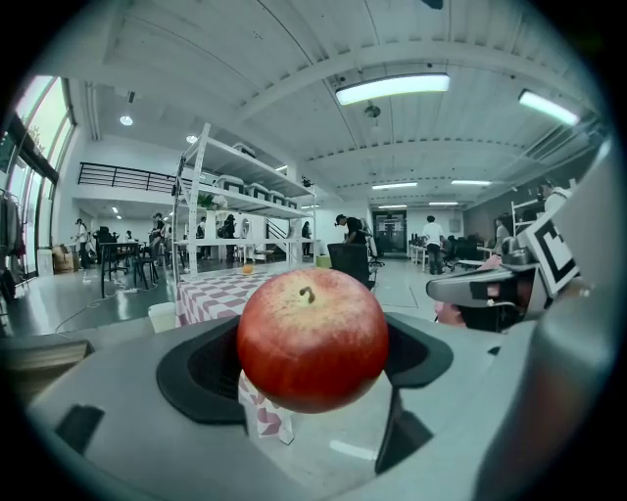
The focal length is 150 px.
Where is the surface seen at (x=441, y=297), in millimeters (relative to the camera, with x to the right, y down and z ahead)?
(161, 64, 145)

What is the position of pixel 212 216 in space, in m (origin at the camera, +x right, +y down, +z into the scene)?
(-0.830, -0.253, 1.074)

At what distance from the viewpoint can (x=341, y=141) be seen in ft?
8.22

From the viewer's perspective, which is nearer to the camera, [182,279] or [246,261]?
[182,279]

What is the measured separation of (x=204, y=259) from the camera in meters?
4.41

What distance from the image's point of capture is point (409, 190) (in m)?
4.85

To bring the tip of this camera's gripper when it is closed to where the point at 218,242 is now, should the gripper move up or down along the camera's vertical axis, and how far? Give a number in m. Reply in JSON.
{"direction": "up", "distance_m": 0.095}

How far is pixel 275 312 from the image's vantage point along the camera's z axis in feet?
0.24

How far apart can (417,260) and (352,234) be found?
445.2cm

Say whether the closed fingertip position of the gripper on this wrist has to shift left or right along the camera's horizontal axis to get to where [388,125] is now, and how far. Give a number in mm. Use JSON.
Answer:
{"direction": "right", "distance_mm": 1269}

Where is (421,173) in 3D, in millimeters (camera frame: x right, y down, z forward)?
(3216, -2177, 3518)

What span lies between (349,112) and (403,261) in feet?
19.17

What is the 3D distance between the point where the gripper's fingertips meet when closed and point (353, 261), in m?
1.59

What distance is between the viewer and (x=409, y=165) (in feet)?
10.57

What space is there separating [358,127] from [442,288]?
9.553 feet

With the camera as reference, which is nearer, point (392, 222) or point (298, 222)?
point (298, 222)

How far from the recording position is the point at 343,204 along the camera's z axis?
5.80m

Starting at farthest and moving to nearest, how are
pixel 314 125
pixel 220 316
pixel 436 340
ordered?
pixel 314 125 → pixel 220 316 → pixel 436 340

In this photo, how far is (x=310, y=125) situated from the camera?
208.1cm

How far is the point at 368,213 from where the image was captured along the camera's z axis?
551.1cm

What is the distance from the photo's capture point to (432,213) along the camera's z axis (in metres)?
5.10

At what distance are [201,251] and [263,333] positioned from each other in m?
6.12

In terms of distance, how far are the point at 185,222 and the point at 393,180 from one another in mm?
8021

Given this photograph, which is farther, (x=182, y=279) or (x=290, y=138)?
(x=290, y=138)

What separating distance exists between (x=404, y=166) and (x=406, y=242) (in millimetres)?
3275

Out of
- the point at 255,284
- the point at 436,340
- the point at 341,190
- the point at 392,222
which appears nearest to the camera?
the point at 436,340

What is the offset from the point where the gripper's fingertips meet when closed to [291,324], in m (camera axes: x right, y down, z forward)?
(-0.018, -0.015, -0.043)
